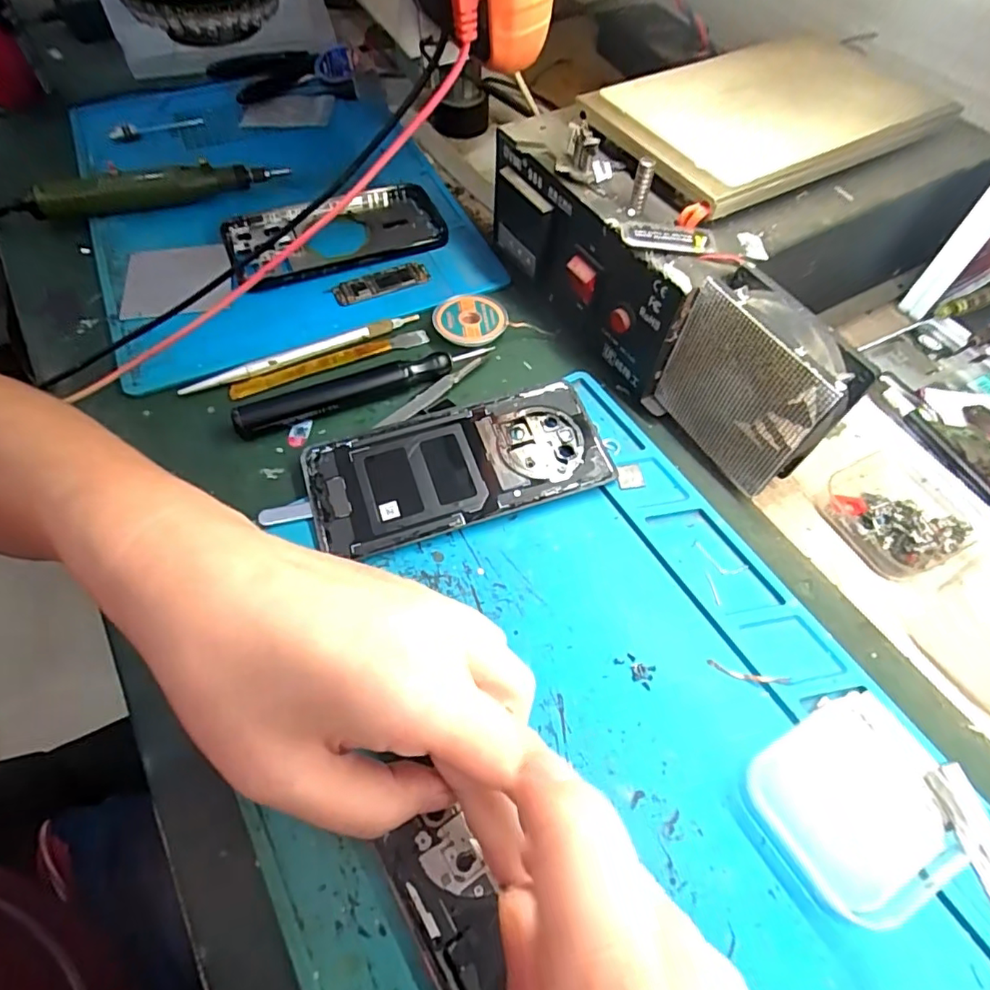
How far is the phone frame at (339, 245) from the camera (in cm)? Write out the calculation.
Endpoints: (228, 259), (438, 210)
Actual span ≈ 15.2 cm
Apparent span = √((438 − 228)² + (259 − 210)²) = 216 px
Focal length ≈ 560 px
Depth = focal length × actual span / apparent span = 560 × 15.2 / 216 = 39.4 cm
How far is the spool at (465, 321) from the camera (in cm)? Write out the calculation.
Endpoints: (431, 321), (508, 321)
Actual span ≈ 4.9 cm
Apparent span = 508 − 431 = 77 px
Depth = focal length × actual span / apparent span = 560 × 4.9 / 77 = 35.6 cm
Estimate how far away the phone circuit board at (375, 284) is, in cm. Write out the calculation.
Endpoints: (333, 297), (427, 269)
Actual span ≈ 6.5 cm
Apparent span = √((427 − 333)² + (297 − 269)²) = 98 px
Depth = focal length × actual span / apparent span = 560 × 6.5 / 98 = 37.1 cm
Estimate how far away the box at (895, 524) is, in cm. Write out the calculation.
Endpoints: (843, 467), (941, 565)
Actual span ≈ 7.1 cm
Apparent span = √((941 − 843)² + (565 − 467)²) = 139 px
Depth = focal length × actual span / apparent span = 560 × 7.1 / 139 = 28.6 cm
